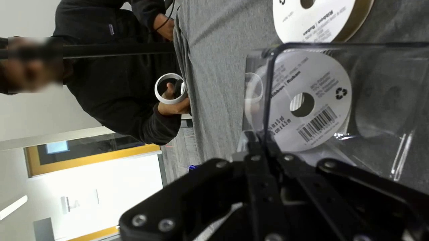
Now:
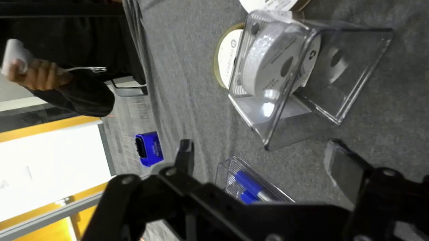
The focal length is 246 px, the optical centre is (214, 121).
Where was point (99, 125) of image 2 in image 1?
[159, 155]
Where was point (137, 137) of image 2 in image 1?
[190, 168]
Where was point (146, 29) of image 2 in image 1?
[193, 63]
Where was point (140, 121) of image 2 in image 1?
[194, 153]
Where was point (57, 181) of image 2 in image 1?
[119, 206]
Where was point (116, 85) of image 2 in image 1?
hidden
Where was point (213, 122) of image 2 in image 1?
hidden
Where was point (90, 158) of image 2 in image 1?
[148, 186]
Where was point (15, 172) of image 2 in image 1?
[86, 194]
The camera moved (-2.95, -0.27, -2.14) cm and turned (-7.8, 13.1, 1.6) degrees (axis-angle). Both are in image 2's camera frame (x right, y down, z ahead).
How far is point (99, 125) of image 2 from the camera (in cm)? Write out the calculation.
Same point in image 1: (159, 155)
Lens distortion: small
Without the rotation = (159, 155) rotated by (7.8, -13.1, -1.6) degrees = (97, 125)
Parallax in x = 97 - 99 = -2 px, too small to triangulate
Estimated depth ≈ 450.8 cm
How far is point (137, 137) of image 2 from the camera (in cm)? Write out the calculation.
Same point in image 1: (190, 168)
Lens distortion: small
Without the rotation = (190, 168) rotated by (7.8, -13.1, -1.6) degrees = (133, 137)
Parallax in x = 133 - 137 = -4 px, too small to triangulate
Estimated depth ≈ 266.3 cm
